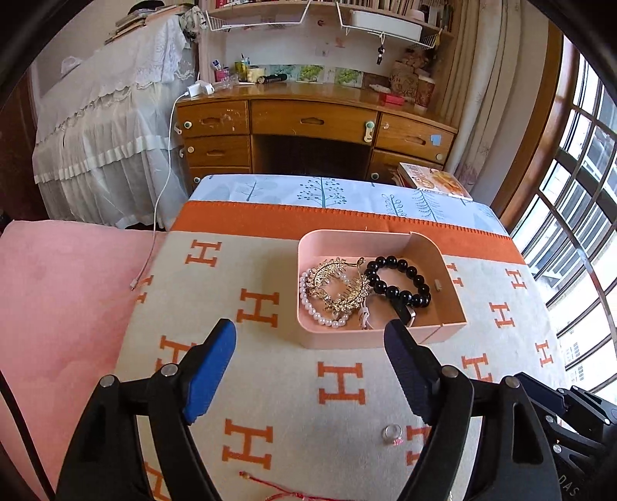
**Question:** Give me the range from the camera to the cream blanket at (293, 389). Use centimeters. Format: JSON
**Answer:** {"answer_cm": 20.3}

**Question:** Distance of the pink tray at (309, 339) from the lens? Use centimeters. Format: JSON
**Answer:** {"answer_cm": 21.2}

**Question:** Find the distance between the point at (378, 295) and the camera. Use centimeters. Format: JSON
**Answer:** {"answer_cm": 27.3}

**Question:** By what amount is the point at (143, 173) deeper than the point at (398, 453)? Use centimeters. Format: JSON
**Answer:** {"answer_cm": 72.5}

